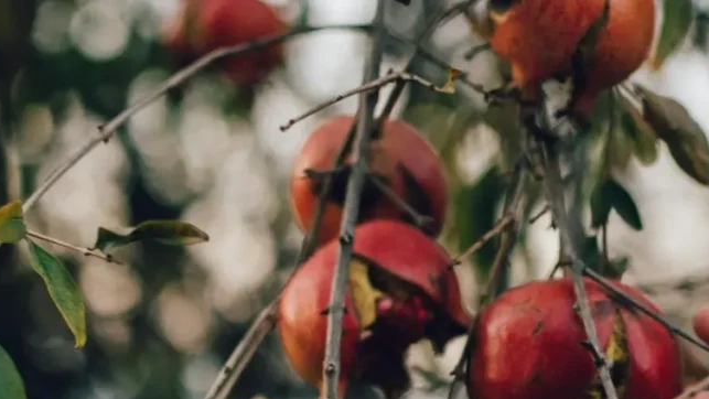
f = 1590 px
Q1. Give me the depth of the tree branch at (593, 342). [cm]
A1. 61.0

